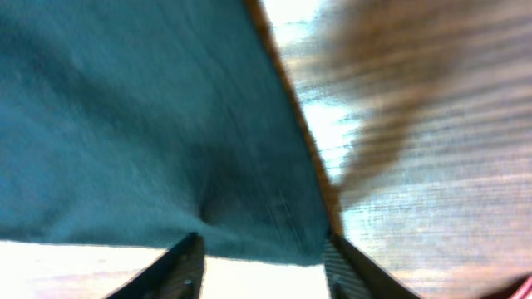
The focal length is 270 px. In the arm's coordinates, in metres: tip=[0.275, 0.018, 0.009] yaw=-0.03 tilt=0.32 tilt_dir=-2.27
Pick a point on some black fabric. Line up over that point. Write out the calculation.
Black fabric: at (154, 153)
Going straight down, the gripper lands at: (270, 216)
Gap right in the picture ~ -0.044 m
Gap up in the picture ~ 0.025 m
Picture right, in the arm's axes = (cos(yaw), sin(yaw)) = (cos(-0.03), sin(-0.03)) = (1.000, -0.030)
Picture up, in the arm's axes = (-sin(yaw), cos(yaw)) = (0.030, 1.000)
Move = gap right * picture right + gap up * picture up = -0.044 * (1.000, -0.030) + 0.025 * (0.030, 1.000) = (-0.043, 0.026) m
Target = tip + move = (0.275, 0.018) + (-0.043, 0.026) = (0.232, 0.044) m
Distance to move = sqrt((-0.043)**2 + 0.026**2) = 0.050 m
Already lined up (within 0.02 m)? 0.050 >= 0.02, so no
